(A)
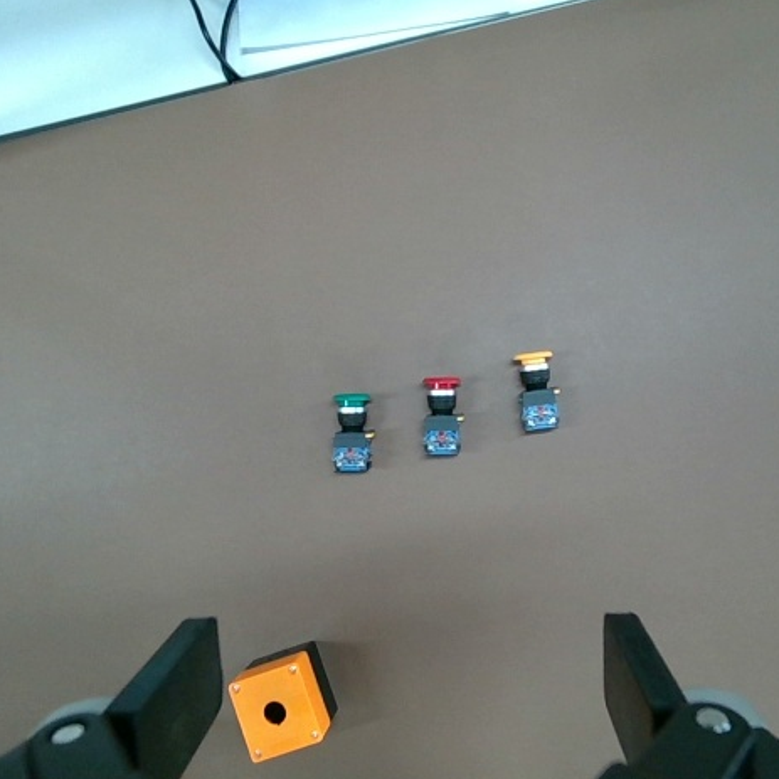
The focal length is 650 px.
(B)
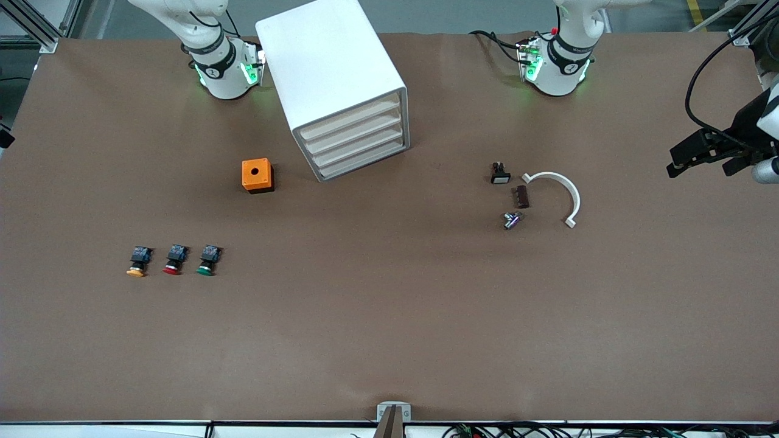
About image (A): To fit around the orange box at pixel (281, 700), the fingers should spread 8.6 cm.
